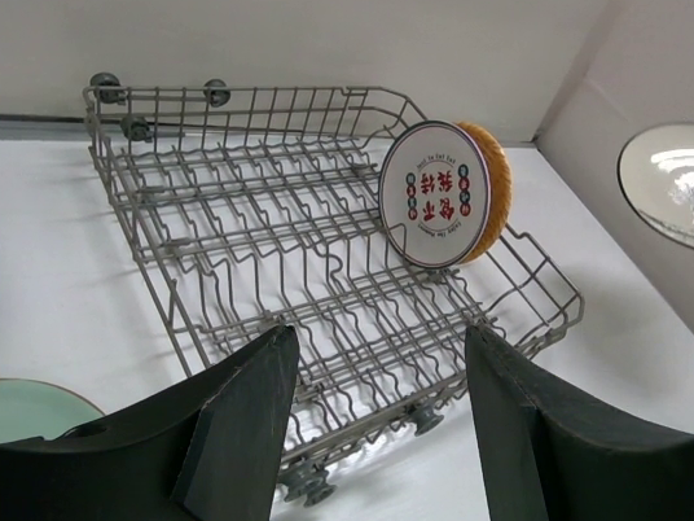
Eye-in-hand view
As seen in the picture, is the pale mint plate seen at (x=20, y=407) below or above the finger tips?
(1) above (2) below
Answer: (2) below
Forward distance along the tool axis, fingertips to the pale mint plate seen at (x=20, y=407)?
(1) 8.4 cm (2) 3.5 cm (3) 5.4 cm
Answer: (1) 8.4 cm
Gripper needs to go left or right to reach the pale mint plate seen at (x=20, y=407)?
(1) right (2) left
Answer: (2) left
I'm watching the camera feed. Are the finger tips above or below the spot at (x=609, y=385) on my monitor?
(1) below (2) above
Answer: (2) above
